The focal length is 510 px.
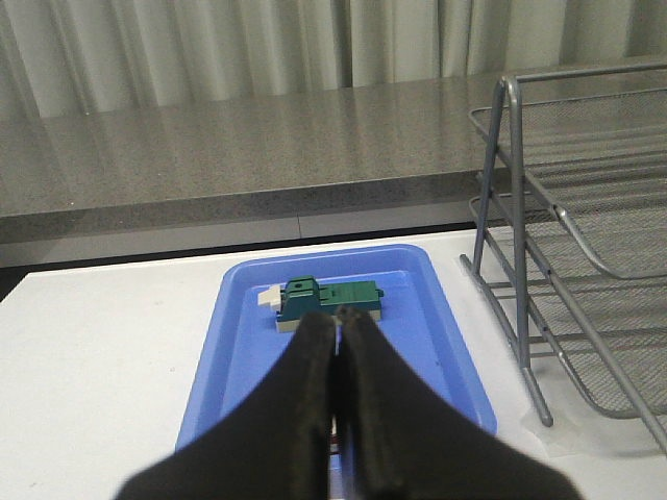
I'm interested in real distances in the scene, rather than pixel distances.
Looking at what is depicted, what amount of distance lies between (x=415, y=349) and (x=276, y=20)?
3.079 ft

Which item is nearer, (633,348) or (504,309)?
(633,348)

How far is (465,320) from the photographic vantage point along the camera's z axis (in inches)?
22.69

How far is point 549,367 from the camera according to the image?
0.502 m

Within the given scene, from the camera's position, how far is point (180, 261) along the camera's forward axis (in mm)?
763

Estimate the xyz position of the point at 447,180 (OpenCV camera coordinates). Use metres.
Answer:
(0.159, -0.065, 0.720)

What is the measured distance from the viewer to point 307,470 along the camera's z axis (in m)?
0.065

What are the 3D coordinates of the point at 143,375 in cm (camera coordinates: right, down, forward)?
(-20.5, 15.9, 55.1)

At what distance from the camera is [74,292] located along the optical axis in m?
0.717

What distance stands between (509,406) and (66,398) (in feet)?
1.443

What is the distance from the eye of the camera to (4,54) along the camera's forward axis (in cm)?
129.2

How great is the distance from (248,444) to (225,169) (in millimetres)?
783

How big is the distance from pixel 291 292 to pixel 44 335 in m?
0.319

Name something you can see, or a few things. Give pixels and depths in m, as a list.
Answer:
- tray (438, 345): 0.527 m

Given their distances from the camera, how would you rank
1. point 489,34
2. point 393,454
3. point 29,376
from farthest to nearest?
point 489,34 → point 29,376 → point 393,454

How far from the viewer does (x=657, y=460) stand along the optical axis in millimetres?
401

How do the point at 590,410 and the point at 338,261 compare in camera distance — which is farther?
the point at 338,261

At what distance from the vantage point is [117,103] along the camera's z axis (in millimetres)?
1317
